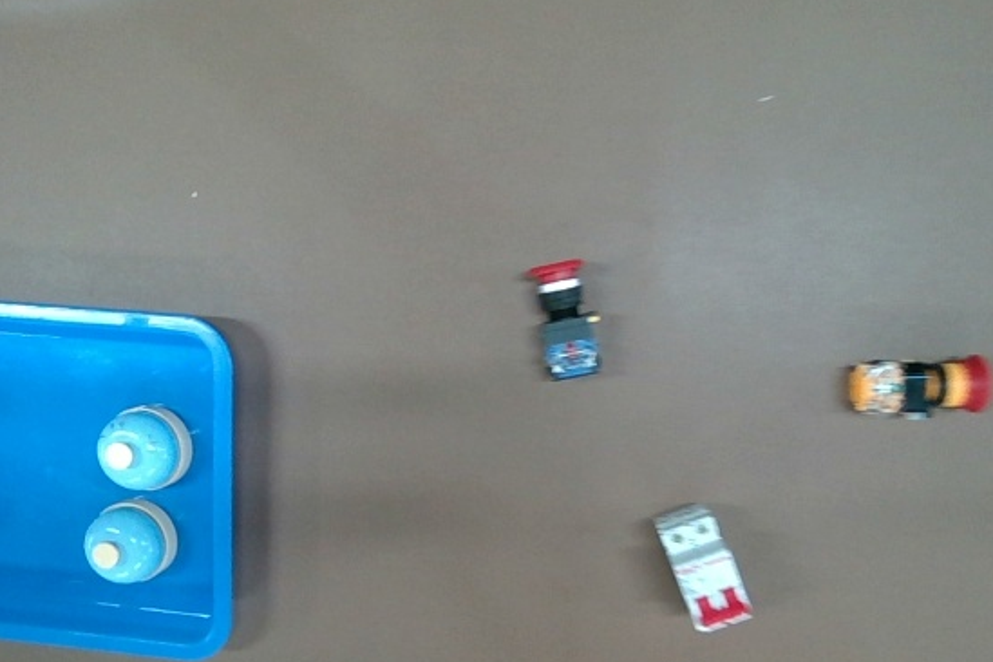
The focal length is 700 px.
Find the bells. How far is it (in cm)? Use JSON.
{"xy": [145, 449], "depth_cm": 50.2}
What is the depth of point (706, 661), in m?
0.523
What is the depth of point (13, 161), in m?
0.519
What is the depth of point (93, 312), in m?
0.494
